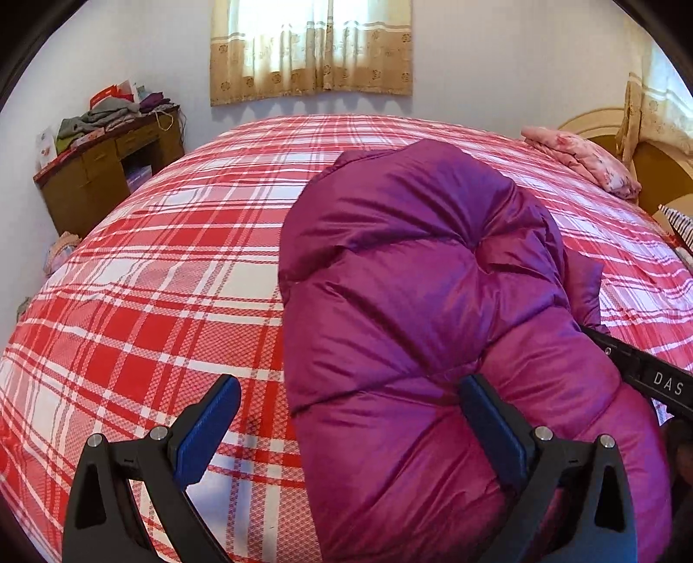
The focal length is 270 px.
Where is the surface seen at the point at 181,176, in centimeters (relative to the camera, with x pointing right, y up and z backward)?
(-31.5, 22.9, -39.1)

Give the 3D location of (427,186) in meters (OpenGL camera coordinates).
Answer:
(0.040, 0.058, -0.125)

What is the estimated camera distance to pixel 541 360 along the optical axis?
0.088 meters

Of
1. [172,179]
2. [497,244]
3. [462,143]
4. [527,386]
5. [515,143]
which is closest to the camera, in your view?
[527,386]

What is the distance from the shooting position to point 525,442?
0.056 metres

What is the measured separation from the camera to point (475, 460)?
0.073 meters

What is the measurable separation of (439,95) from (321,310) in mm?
2223

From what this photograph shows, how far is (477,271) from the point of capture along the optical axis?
0.124 metres

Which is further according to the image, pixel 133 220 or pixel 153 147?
pixel 153 147

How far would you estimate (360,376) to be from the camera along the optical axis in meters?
0.091

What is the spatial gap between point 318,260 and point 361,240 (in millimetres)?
22

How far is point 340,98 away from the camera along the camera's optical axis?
62.50 inches

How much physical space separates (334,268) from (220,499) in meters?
0.127

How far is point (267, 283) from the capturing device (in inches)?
8.03

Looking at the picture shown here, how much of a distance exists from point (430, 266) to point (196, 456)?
11.7 centimetres

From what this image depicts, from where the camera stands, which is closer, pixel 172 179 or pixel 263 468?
pixel 263 468

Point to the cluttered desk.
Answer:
(108, 169)

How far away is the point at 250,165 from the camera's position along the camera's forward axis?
1.322 ft
